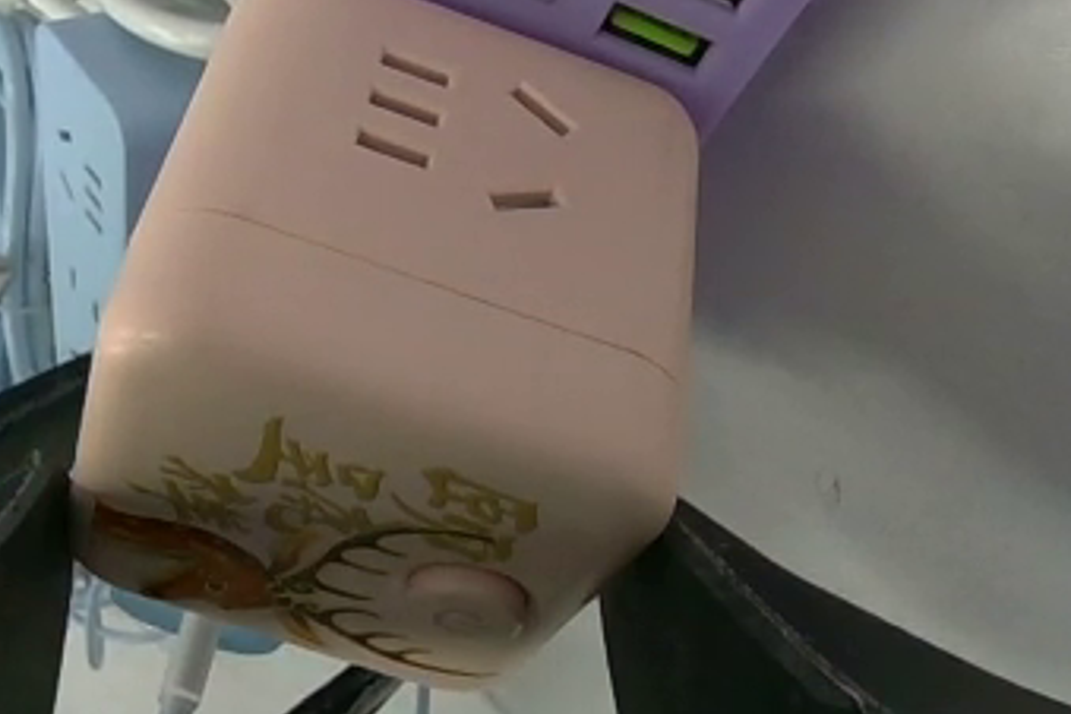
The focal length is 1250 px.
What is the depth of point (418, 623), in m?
0.134
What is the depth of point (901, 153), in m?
0.157
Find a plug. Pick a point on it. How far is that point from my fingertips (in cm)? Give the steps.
Where the fingertips would meet: at (342, 492), depth ≈ 14.9 cm
Plug: at (380, 418), depth ≈ 11.4 cm
Forward = object depth − fingertip depth = 11.4 − 14.9 = -3.5 cm
Right of the fingertips ≈ 0.4 cm
Down from the fingertips ≈ -1.1 cm
Total distance = √(forward² + right² + down²) = √((-3.5)² + 0.4² + (-1.1)²) = 3.7 cm
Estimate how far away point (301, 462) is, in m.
0.120
